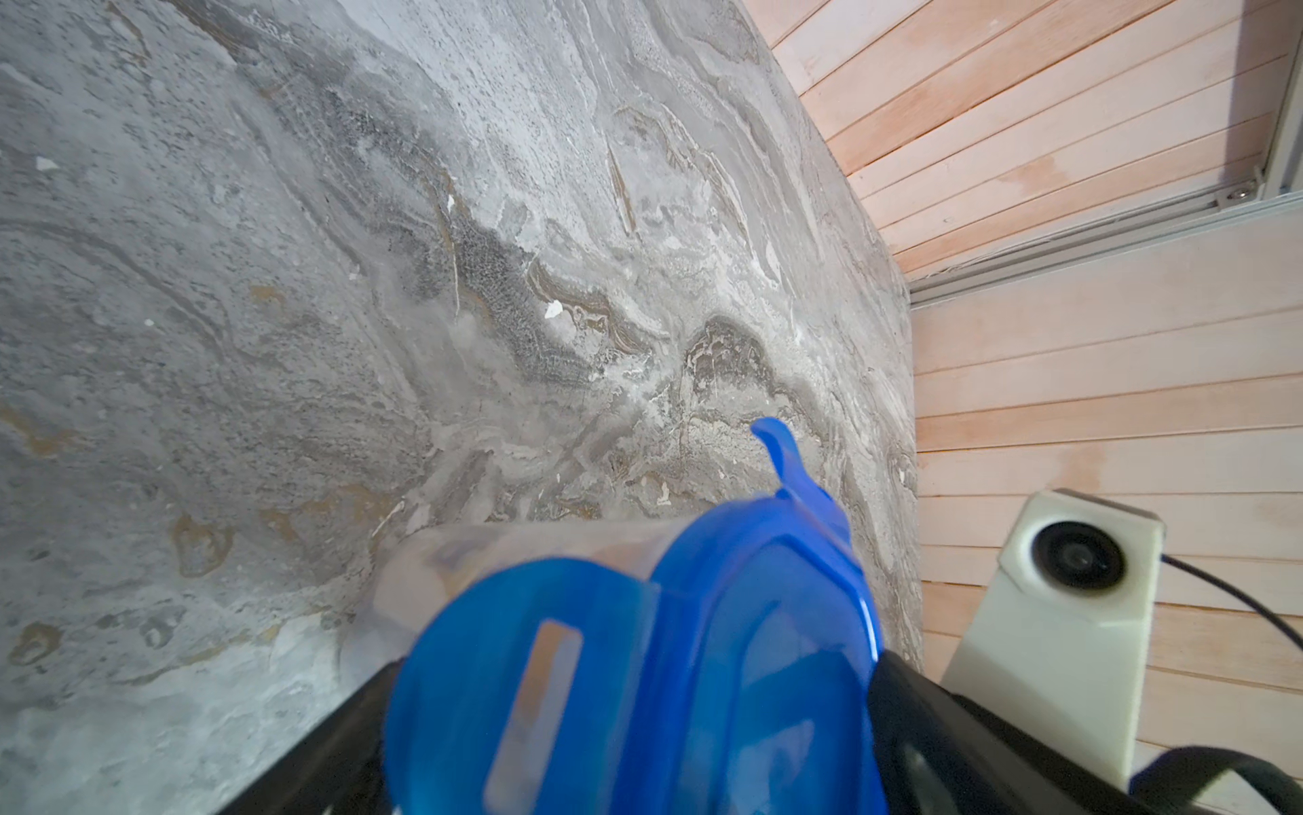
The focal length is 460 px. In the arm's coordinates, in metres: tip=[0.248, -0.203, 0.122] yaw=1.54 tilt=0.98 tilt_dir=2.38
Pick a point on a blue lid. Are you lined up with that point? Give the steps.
Blue lid: at (676, 711)
Spot straight below the gripper: (639, 675)
Offset right in the picture: about -0.011 m, ignoring height (the point only appears right of the landing spot because of the viewpoint)
Offset up in the picture: about 0.002 m
Picture right, in the arm's axes = (cos(yaw), sin(yaw)) = (cos(1.54), sin(1.54)) = (0.031, 1.000)
Picture up, in the arm's axes = (-sin(yaw), cos(yaw)) = (-1.000, 0.031)
Move = offset right * picture right + offset up * picture up = -0.011 * (0.031, 1.000) + 0.002 * (-1.000, 0.031) = (-0.002, -0.011) m
New position = tip + move = (0.248, -0.203) + (-0.002, -0.011) = (0.246, -0.214) m
Length of the move = sqrt((-0.002)^2 + (-0.011)^2) = 0.011 m
Lined up (within 0.02 m)? 0.011 < 0.02, so yes
